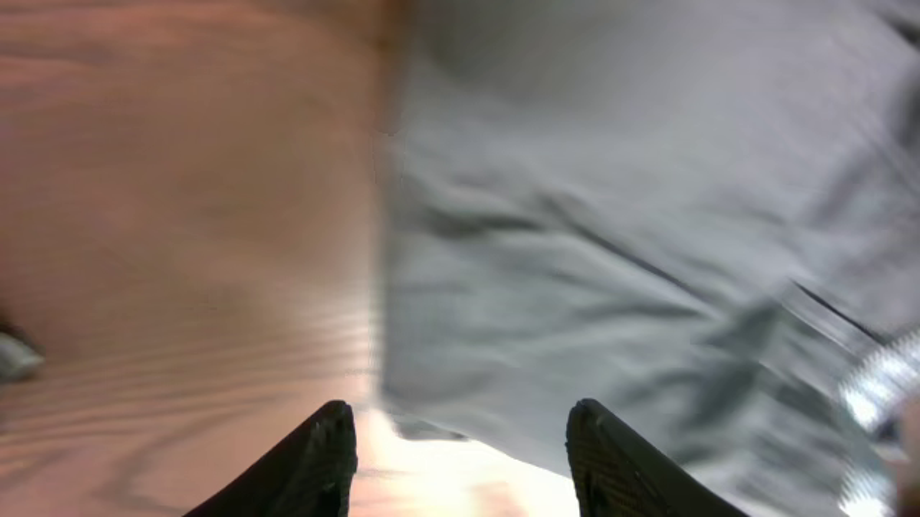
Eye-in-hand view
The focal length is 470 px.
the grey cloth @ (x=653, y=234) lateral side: right
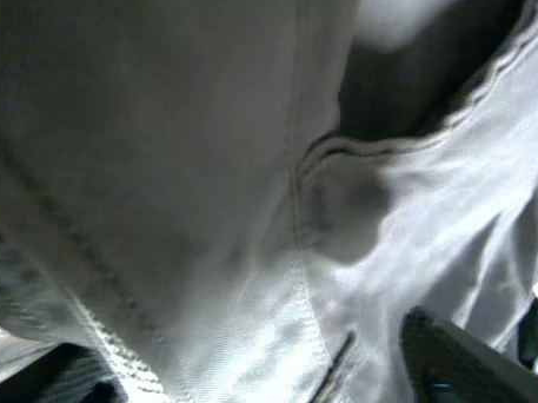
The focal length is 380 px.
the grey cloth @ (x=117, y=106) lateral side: left
